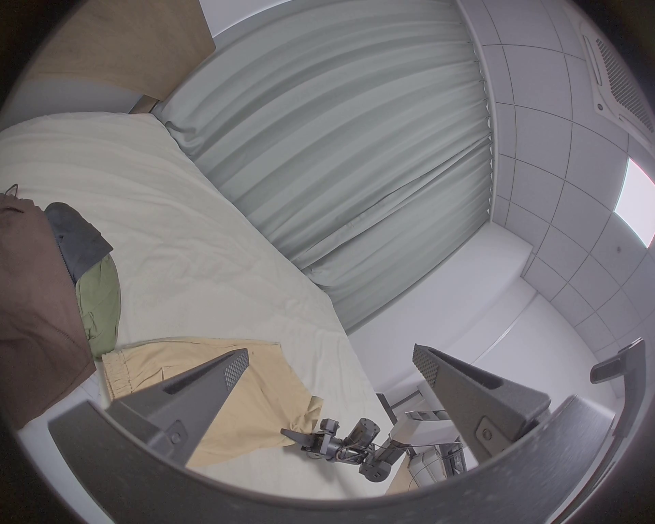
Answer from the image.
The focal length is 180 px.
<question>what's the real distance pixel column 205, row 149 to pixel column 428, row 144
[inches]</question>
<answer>62.8 inches</answer>
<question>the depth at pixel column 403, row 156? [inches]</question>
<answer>45.9 inches</answer>
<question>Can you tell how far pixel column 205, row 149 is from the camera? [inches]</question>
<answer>30.2 inches</answer>
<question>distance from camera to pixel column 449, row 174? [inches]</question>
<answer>53.4 inches</answer>
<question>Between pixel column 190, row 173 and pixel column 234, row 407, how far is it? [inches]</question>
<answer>37.0 inches</answer>
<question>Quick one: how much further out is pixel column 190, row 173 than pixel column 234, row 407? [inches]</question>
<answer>16.2 inches</answer>
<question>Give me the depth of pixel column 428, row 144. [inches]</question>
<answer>45.6 inches</answer>
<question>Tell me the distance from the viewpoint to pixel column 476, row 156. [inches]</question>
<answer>52.7 inches</answer>
